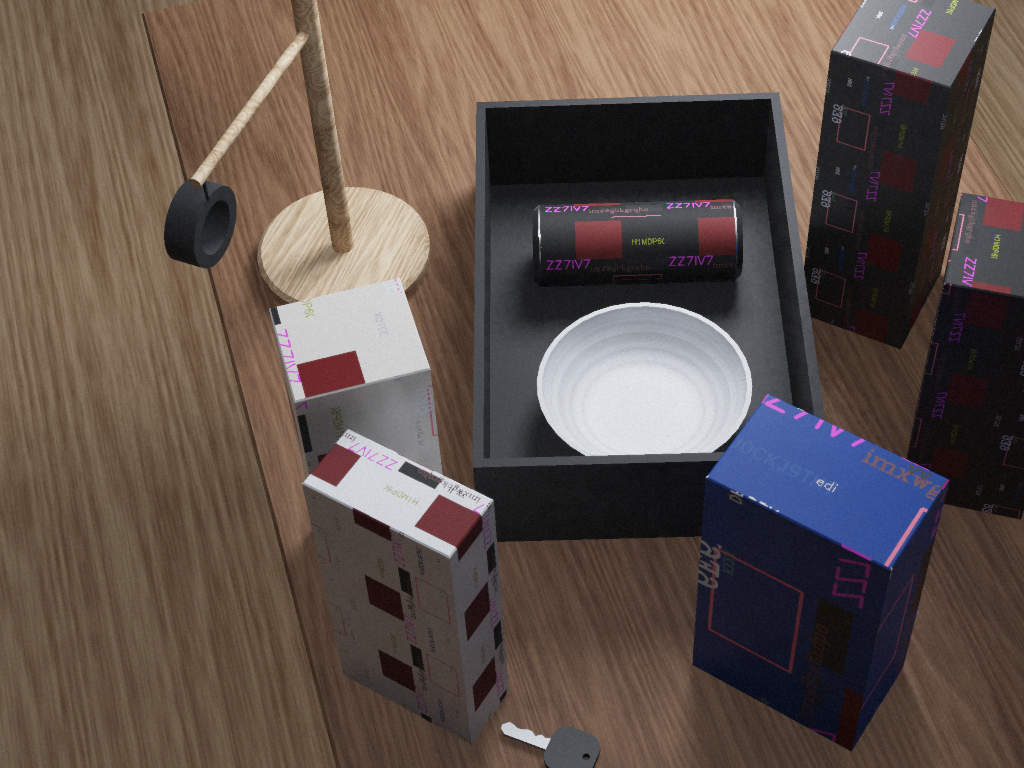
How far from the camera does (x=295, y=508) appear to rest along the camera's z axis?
1.120 meters

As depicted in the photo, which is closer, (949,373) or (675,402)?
(949,373)

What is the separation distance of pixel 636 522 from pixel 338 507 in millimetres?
244

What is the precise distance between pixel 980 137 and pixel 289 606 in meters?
1.024

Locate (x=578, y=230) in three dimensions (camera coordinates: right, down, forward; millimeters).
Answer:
(42, -98, 1181)

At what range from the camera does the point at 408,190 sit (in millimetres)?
1285

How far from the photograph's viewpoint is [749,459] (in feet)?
2.976

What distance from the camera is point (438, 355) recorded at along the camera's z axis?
1191 millimetres

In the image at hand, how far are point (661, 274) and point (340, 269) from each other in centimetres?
21.2

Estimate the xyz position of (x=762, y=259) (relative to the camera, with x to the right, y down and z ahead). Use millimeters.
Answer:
(166, -82, 1228)

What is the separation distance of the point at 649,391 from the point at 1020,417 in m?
0.236

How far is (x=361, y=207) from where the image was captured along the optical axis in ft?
4.125

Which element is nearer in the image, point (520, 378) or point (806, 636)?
point (806, 636)

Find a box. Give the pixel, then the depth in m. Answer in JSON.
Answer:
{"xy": [892, 160], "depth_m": 1.065}

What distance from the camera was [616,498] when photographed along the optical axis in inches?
41.92

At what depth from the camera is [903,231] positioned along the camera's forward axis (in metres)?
1.102

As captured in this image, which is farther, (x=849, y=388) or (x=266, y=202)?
(x=266, y=202)

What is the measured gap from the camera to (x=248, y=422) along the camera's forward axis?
1.164 m
